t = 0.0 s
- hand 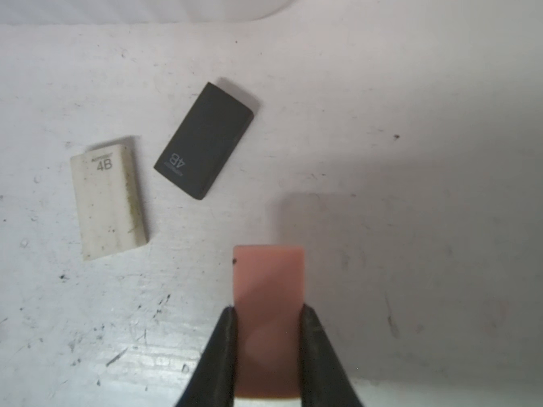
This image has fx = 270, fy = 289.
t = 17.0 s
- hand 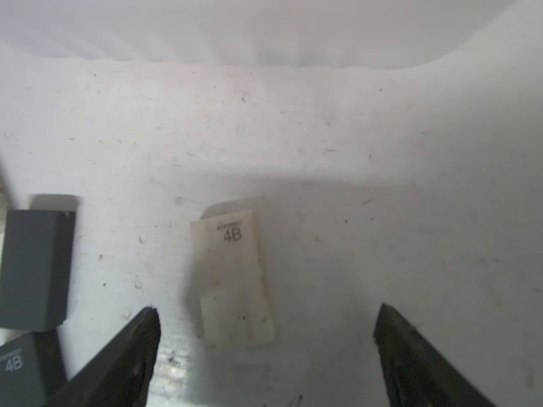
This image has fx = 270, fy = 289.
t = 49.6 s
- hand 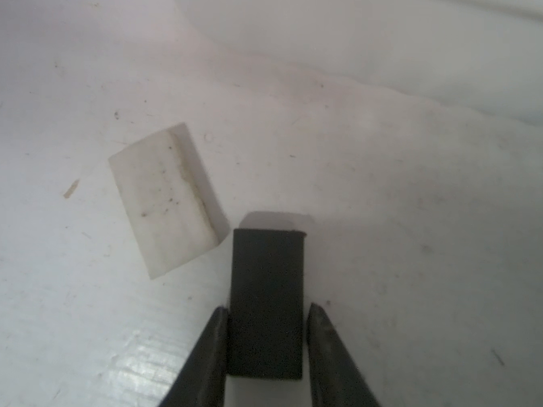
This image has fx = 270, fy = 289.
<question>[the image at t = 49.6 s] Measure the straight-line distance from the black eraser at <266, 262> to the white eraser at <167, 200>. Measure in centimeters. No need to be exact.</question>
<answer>Just about 4 cm.</answer>
